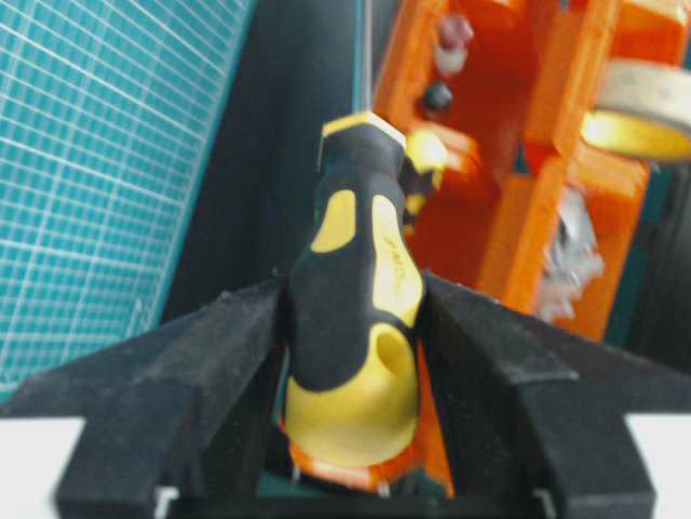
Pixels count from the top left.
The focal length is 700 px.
checking depth order, pixel <628, 134> or pixel <226, 20> nearer the camera? Between pixel <226, 20> and pixel <628, 134>, the nearer to the camera turns out to be pixel <628, 134>.
Along the viewing direction, how far away is pixel <110, 390> (centimetres)? From where the picture was taken, pixel <110, 390> is about 8.5 centimetres away.
What is the Euclidean distance between pixel <628, 134> and pixel <124, 212> (centimetres)? Pixel <628, 134> and pixel <124, 212> sit about 30.6 centimetres from each other.
Need the closer of pixel <124, 212> and pixel <64, 457> to the camera. Of pixel <124, 212> and pixel <64, 457>, the lower depth value goes to pixel <64, 457>.
Taking 100 centimetres as the threshold, is pixel <654, 268> beyond it from the camera? (yes/no) No.
distance camera pixel <100, 144>
Report lengths in centimetres. Measured from the camera, pixel <100, 144> is 39.9 centimetres away.
